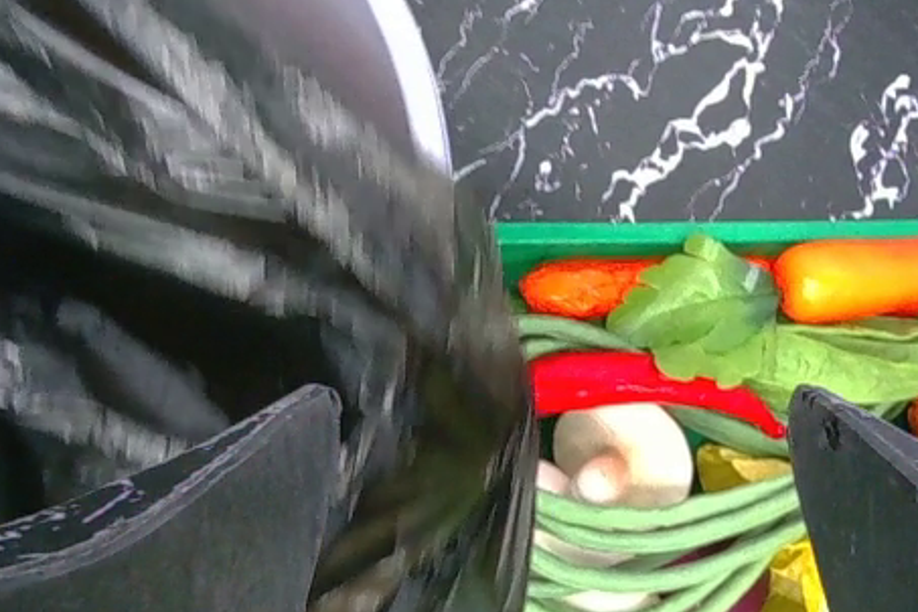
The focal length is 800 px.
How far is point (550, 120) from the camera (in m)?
0.492
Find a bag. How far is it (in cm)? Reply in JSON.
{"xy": [240, 254], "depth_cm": 18.4}
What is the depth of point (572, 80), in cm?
49.9
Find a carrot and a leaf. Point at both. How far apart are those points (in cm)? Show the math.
Carrot: at (835, 280), depth: about 42.9 cm
Leaf: at (704, 296), depth: about 43.2 cm
Difference across the image: about 7.1 cm
Depth difference = 43.2 - 42.9 = 0.3 cm
Total distance = sqrt(difference across the image^2 + depth difference^2) = sqrt(7.1^2 + 0.3^2) = 7.1 cm
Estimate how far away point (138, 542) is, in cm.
8.0
